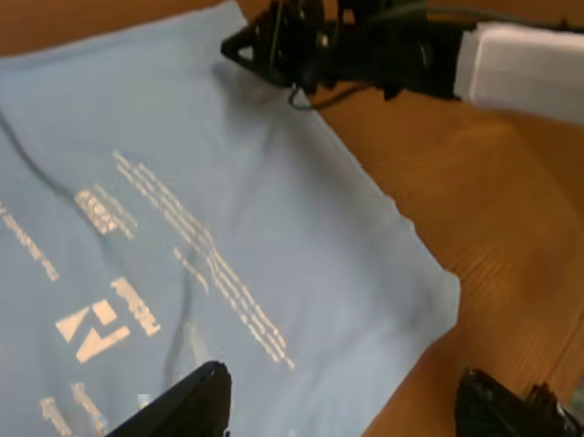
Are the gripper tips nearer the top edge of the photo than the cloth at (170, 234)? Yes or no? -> No
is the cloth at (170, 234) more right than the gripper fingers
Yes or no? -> No
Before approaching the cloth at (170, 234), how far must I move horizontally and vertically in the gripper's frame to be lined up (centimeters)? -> 16.9 to the left, 10.3 down
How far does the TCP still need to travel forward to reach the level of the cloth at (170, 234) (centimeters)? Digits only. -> 28.9
